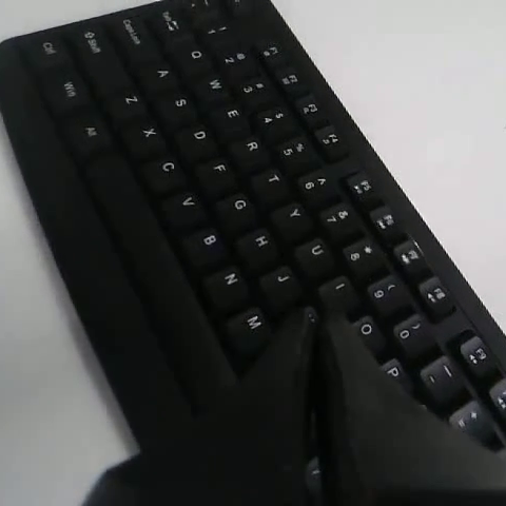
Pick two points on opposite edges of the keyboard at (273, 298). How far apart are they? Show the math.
Physical size ≈ 14.8 cm
Opposite edges: (122, 405), (410, 203)
Size in pixels = √((410 − 122)² + (405 − 203)²) = 352 px
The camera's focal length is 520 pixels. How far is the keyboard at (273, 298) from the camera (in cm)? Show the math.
Distance = focal length × physical size / size in pixels = 520 × 14.8 / 352 = 21.9 cm
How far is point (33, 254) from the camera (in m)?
0.21
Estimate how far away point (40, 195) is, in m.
0.21
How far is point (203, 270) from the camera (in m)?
0.21
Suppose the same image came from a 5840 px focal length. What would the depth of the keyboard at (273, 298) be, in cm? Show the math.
Distance = focal length × physical size / size in pixels = 5840 × 14.8 / 352 = 245.5 cm
